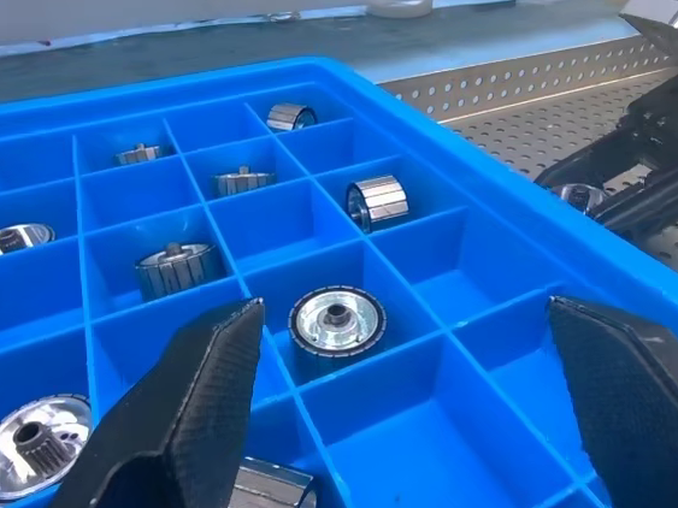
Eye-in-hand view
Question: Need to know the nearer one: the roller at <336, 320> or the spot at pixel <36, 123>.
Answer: the roller at <336, 320>

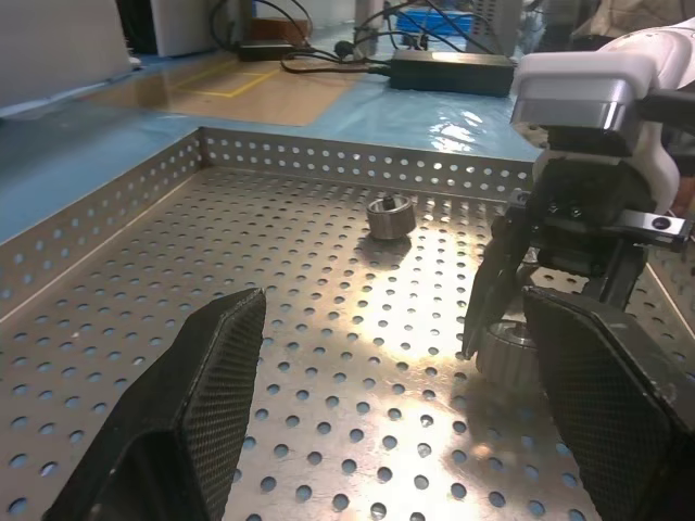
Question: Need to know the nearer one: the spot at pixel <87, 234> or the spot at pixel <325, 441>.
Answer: the spot at pixel <325, 441>

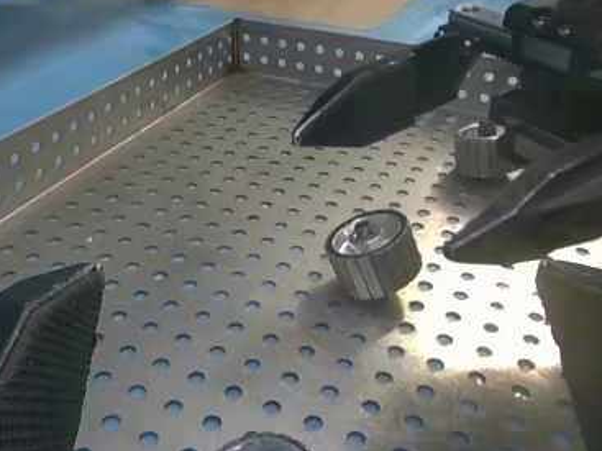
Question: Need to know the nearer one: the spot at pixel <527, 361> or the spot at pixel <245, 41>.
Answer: the spot at pixel <527, 361>

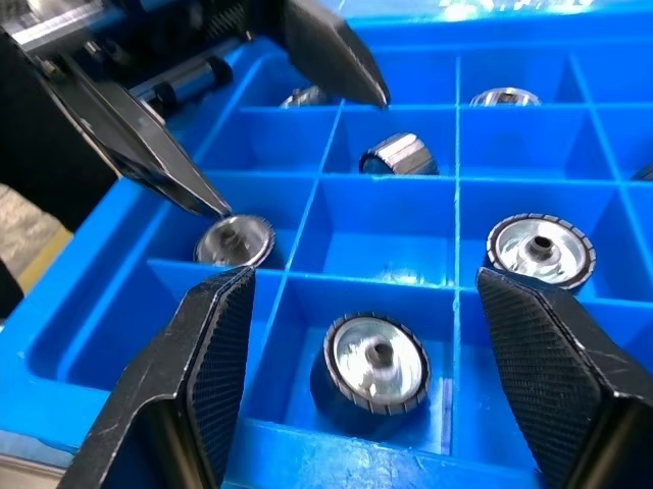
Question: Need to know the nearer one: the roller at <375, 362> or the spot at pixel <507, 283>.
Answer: the spot at pixel <507, 283>

